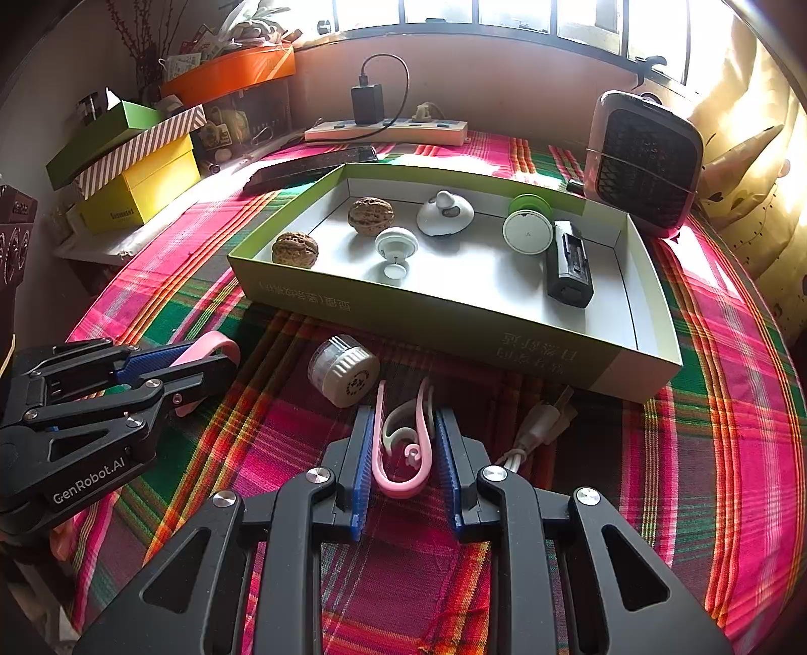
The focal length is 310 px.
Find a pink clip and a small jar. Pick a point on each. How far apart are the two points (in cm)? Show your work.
Pink clip: pixel (418, 453), depth ≈ 10.3 cm
Small jar: pixel (343, 369), depth ≈ 11.7 cm
Offset in the image plane ≈ 4.0 cm
Depth offset = 11.7 - 10.3 = 1.4 cm
Straight-line distance = sqrt(offset in the image plane^2 + depth offset^2) = sqrt(4.0^2 + 1.4^2) = 4.2 cm
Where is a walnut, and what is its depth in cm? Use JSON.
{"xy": [371, 217], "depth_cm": 19.8}
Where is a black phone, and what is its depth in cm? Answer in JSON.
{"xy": [306, 169], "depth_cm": 30.1}
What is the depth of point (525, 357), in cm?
12.7
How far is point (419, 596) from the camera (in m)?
0.083
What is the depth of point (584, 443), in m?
0.115
